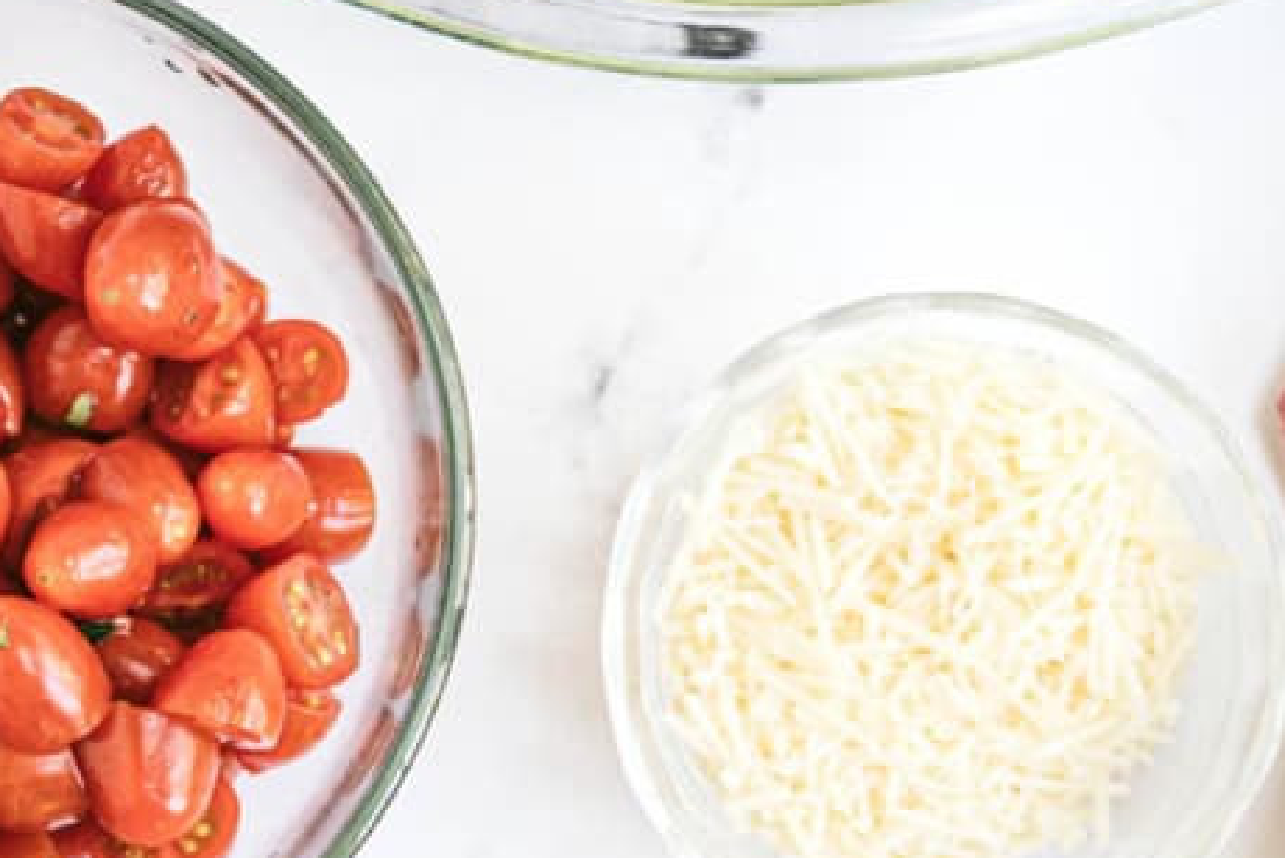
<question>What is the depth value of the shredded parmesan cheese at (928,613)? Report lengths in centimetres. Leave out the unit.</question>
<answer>59.9</answer>
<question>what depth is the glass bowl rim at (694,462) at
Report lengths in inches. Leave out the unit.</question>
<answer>23.9</answer>
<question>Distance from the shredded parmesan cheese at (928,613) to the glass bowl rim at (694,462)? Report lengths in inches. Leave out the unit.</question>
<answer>1.6</answer>
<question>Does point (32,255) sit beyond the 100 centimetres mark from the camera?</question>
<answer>No.</answer>
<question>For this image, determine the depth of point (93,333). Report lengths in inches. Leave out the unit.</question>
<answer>21.9</answer>
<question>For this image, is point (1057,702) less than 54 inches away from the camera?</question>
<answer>Yes.</answer>
